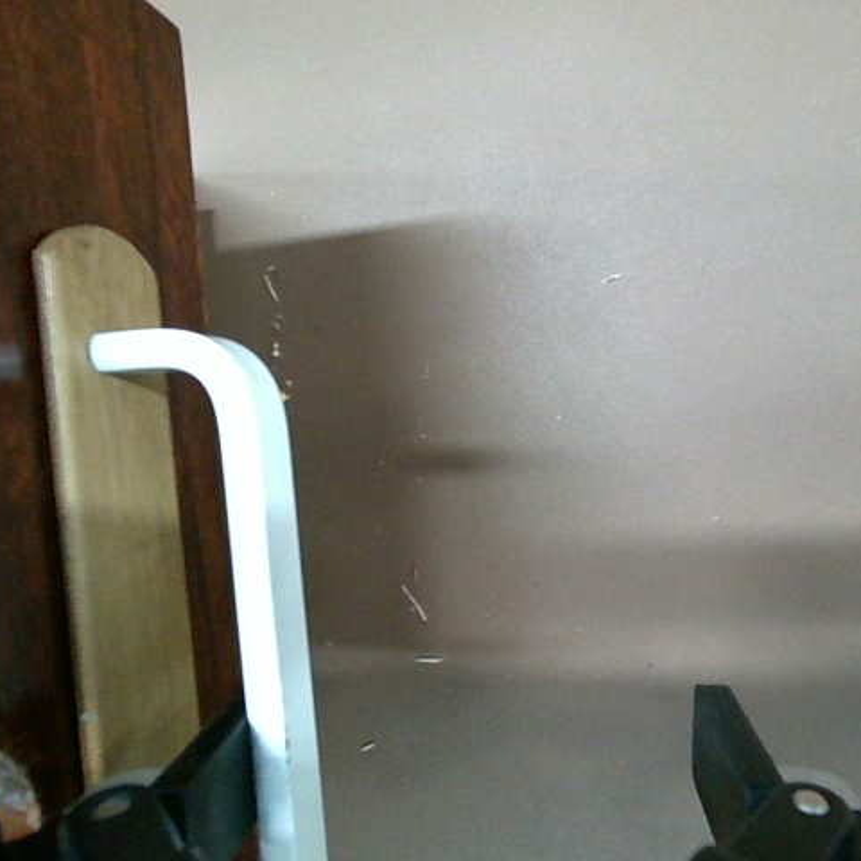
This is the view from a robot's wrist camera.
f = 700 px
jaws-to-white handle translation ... 4cm to the left / 7cm up / 3cm back
